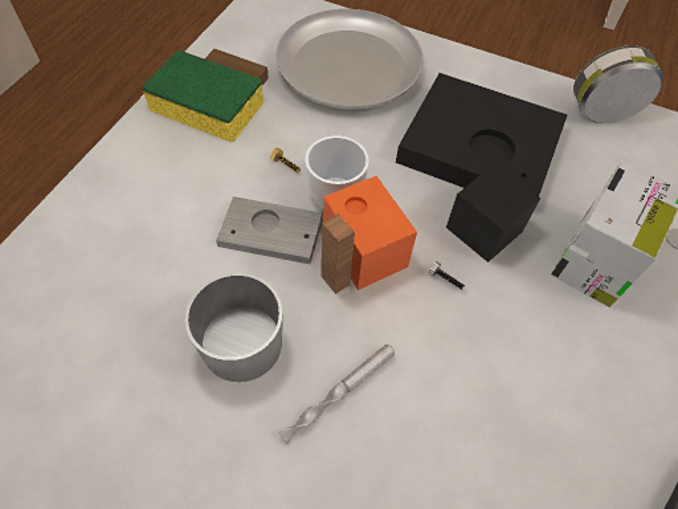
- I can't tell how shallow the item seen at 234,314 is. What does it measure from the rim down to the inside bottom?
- ~5 centimetres
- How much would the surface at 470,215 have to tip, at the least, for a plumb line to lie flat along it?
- ~1°
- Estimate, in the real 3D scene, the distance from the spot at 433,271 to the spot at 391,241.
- ~7 centimetres
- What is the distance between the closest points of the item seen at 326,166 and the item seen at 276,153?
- ~2 centimetres
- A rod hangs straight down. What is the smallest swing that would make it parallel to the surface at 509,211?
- ~90°
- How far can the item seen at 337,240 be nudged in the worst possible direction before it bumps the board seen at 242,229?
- ~2 centimetres
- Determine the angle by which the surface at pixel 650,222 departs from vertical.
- ~90°
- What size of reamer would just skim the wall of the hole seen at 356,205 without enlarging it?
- ~2 centimetres
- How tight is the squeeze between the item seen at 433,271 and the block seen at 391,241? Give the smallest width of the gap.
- ~2 centimetres
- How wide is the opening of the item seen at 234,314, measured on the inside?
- ~7 centimetres
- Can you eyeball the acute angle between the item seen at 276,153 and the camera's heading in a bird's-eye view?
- ~52°
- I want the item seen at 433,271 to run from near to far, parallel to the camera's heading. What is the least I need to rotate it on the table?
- ~55°
